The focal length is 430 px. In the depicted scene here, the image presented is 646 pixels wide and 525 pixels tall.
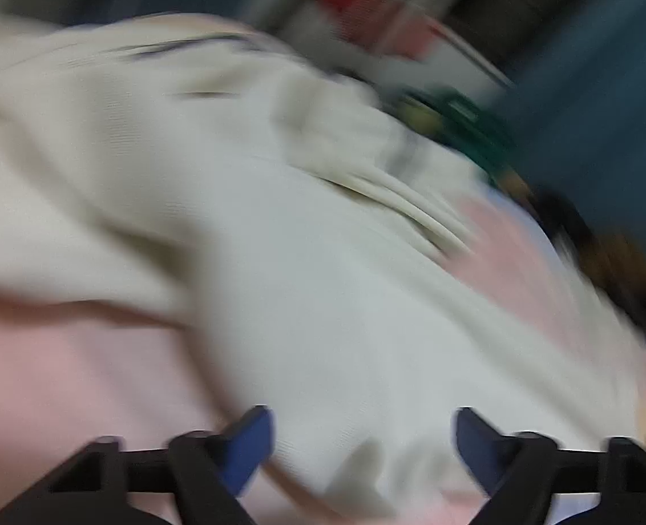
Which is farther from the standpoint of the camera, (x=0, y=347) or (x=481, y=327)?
(x=481, y=327)

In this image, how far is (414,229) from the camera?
38.9 centimetres

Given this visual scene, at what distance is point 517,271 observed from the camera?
1.952 ft

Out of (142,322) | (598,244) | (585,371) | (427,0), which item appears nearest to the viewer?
(142,322)

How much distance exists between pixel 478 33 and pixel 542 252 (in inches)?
58.43

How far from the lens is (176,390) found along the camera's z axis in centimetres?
18.6

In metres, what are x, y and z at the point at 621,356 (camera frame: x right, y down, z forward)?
(0.594, 0.174, 0.687)

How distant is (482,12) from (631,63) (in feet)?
2.334

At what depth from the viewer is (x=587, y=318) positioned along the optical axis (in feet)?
2.213

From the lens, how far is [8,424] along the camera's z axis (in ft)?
0.429

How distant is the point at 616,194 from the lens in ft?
5.646

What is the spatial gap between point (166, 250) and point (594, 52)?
1.926 metres

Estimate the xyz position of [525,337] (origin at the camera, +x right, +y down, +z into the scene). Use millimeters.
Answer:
(229, 82, 442)

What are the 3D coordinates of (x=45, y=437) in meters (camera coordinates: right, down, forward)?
(-0.116, 0.067, 0.138)

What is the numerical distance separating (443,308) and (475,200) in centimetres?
37.1

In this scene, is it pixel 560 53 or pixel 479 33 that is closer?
pixel 560 53

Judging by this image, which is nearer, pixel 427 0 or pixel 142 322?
pixel 142 322

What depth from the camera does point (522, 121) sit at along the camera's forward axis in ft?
5.433

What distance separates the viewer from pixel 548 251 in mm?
688

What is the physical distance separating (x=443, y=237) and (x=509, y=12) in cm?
181.1

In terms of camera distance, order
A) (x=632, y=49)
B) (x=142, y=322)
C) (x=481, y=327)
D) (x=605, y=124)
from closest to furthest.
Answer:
(x=142, y=322) → (x=481, y=327) → (x=632, y=49) → (x=605, y=124)

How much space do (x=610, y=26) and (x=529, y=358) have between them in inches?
68.24

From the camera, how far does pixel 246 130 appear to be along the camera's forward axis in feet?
0.910
